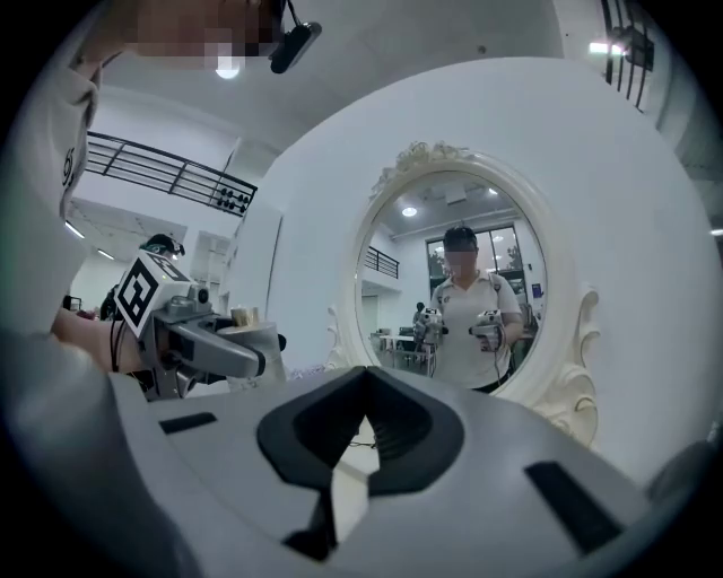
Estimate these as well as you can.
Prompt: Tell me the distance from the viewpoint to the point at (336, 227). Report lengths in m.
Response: 0.638 metres.

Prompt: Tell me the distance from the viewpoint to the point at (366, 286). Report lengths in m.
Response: 0.483 metres.

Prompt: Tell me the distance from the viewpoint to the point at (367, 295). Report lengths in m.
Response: 0.475 metres.

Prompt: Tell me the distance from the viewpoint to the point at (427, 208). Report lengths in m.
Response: 0.404 metres.

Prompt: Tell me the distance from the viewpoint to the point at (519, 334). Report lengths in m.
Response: 0.241 metres.

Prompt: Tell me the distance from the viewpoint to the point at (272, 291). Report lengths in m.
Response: 1.014 metres.

